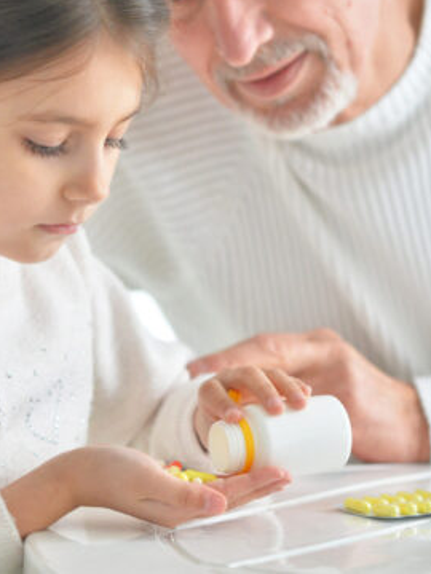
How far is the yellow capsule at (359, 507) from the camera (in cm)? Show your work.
Opposite edges: (343, 506), (372, 506)
True size ~ 2.6 cm
Apparent size = 372 - 343 = 29 px
Focal length ~ 1320 px
Depth = focal length * true size / apparent size = 1320 * 2.6 / 29 = 118.3 cm
